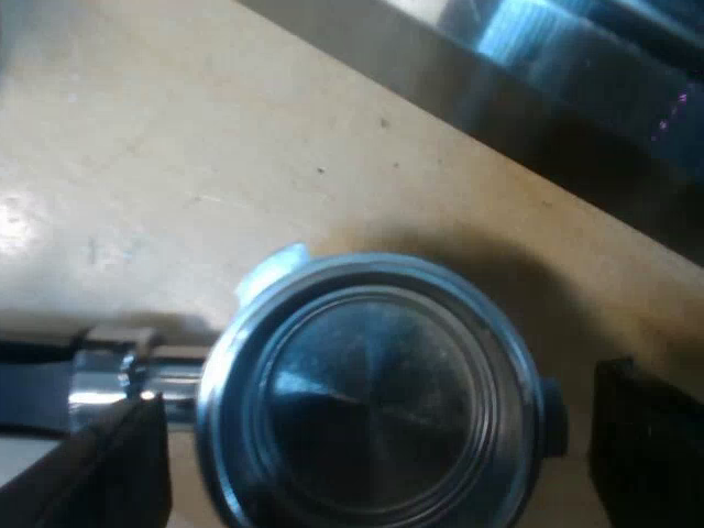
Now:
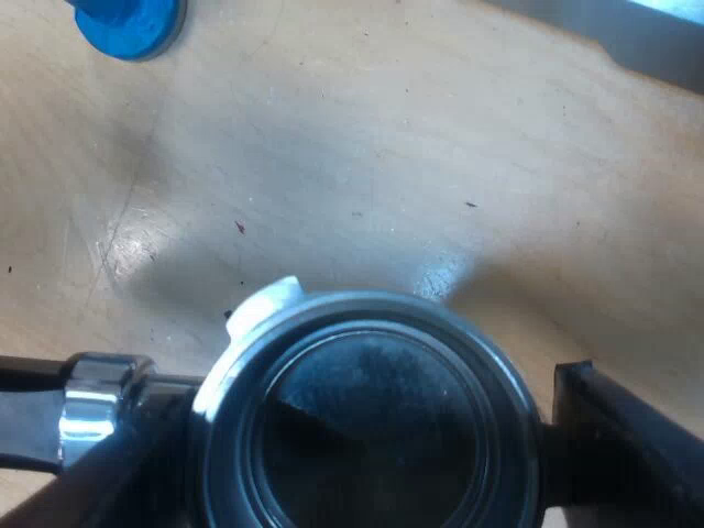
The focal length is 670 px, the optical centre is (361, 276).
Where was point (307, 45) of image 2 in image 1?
[209, 170]
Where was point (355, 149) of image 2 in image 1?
hidden
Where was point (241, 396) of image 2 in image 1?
on the gripper
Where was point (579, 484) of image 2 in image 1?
on the gripper
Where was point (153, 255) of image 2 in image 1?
out of view
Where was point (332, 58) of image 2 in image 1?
[253, 203]
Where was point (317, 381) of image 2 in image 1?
moved
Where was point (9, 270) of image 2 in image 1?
out of view
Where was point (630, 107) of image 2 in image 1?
out of view
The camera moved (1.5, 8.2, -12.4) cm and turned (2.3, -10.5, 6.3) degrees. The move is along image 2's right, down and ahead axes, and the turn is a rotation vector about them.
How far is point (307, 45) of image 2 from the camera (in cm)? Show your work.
In image 1: (209, 170)
Lens distortion: small
Corrected for the turn = (209, 170) rotated by (-2.3, 10.5, -6.3) degrees = (326, 210)
Disparity in y = 210 - 45 = 165 px
Pixels from centre = 210 - 276 = -66 px
Depth = (focal length × move down - pixels from centre × move ahead) / disparity = (670 × 8.2 - (-66) × (-12.4)) / 165 = (5494 - 818.4) / 165 = 4675.6 / 165 = 28.3 cm
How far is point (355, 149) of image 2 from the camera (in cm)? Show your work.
In image 1: hidden, so can't triangulate
Depth ≈ 28.1 cm
